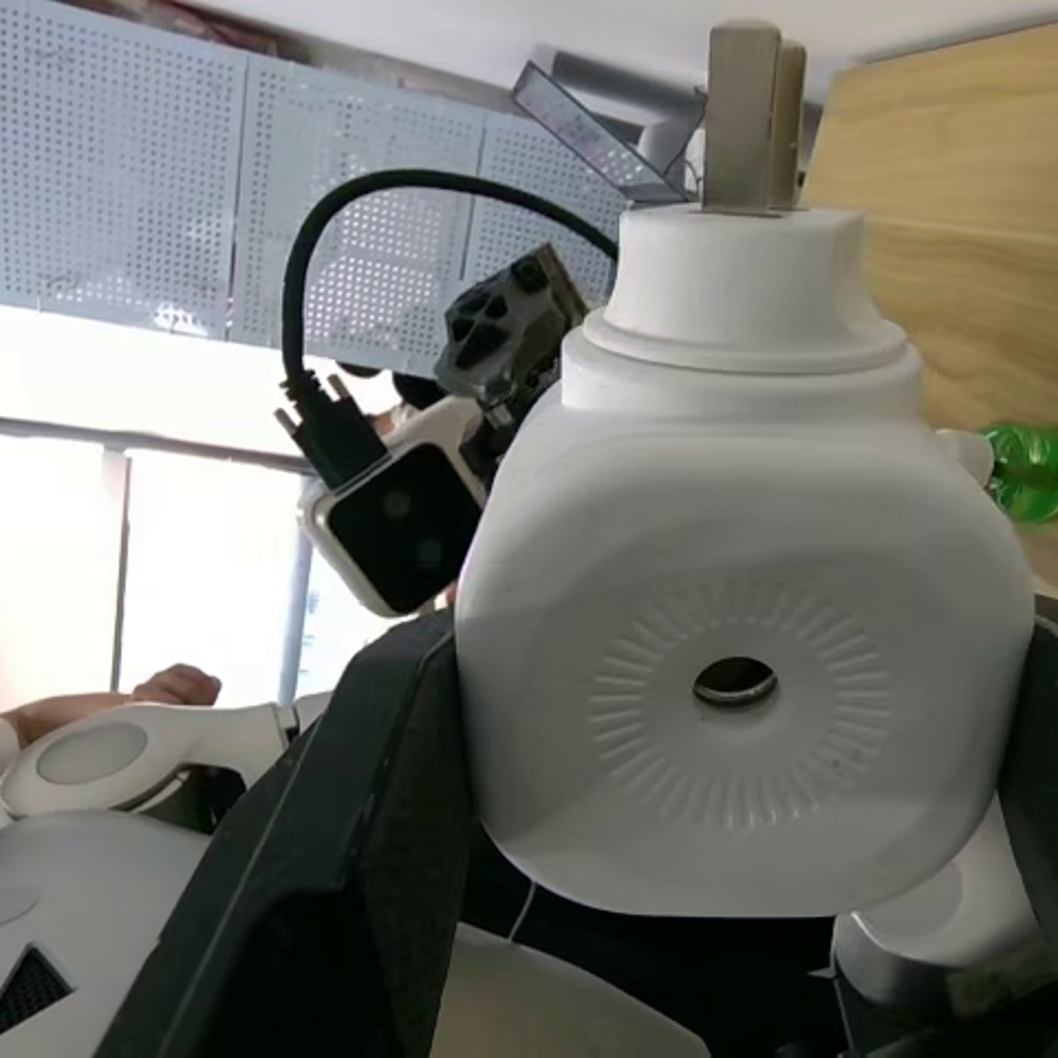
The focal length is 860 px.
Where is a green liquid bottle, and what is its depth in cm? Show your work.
Position in the image: (1032, 479)
Edge pixels: (1028, 426), (1028, 523)
Span in the image = 523 - 426 = 97 px
Physical span ≈ 4.5 cm
Depth = focal length × physical span / span in the image = 860 × 4.5 / 97 = 39.9 cm
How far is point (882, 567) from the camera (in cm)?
7.8
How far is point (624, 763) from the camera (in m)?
0.09
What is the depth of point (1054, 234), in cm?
43.0
